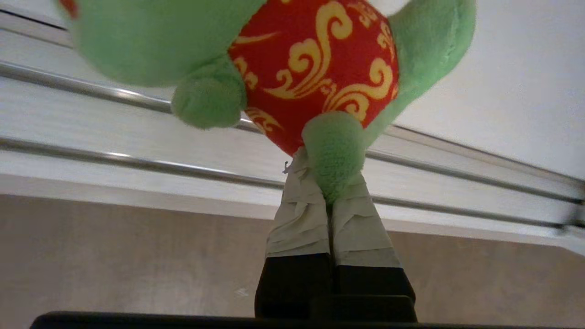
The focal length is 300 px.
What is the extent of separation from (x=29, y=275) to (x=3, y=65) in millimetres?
188

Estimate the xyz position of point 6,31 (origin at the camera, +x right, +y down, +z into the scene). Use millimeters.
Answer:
(-171, -81, 174)

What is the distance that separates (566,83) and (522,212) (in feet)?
0.62

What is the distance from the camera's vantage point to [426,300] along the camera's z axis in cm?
50.7

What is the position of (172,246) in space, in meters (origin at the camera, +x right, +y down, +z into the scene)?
(-0.127, 0.082, 0.310)

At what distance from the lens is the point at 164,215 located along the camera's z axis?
0.30 metres

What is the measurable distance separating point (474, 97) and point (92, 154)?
38.7cm

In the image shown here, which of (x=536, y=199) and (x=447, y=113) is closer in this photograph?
(x=447, y=113)

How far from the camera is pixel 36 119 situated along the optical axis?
7.57 inches

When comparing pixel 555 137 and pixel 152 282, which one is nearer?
pixel 152 282

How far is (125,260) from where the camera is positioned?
293 mm

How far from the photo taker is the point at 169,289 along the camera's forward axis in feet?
1.04

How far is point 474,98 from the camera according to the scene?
1.131 feet

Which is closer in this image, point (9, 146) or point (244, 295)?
point (9, 146)

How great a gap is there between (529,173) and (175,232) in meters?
0.48

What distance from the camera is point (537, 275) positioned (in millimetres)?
659

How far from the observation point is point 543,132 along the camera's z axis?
411mm
